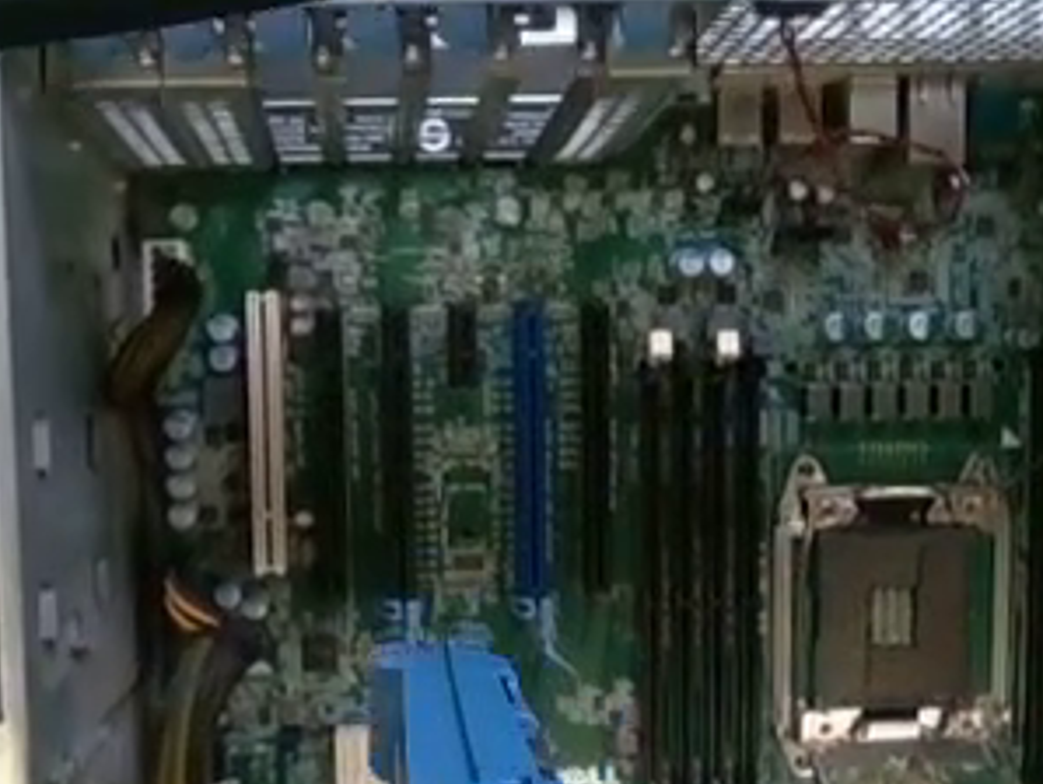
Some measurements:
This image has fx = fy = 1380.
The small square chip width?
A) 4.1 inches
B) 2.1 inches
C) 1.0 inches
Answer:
B
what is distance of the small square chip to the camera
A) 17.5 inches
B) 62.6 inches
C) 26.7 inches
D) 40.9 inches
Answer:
A
